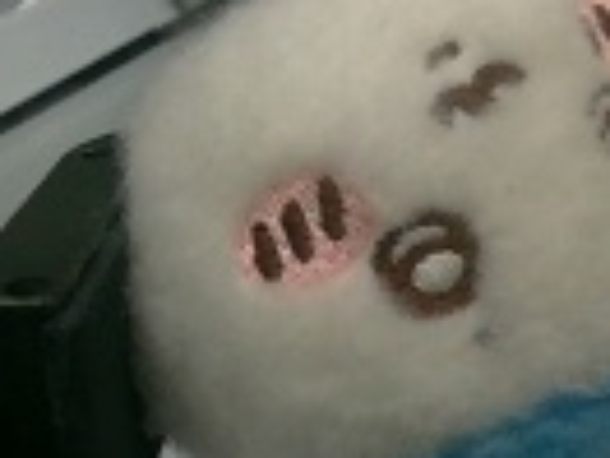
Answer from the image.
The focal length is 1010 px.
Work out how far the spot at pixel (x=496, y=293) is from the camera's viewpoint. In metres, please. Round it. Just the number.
0.07

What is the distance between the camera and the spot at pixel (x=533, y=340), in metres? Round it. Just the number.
0.07

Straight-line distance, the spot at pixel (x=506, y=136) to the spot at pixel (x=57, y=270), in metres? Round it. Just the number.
0.03

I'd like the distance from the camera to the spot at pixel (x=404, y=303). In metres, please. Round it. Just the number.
0.07

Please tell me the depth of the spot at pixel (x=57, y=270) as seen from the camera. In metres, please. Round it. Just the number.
0.08

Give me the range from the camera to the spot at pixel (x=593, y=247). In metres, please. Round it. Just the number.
0.07

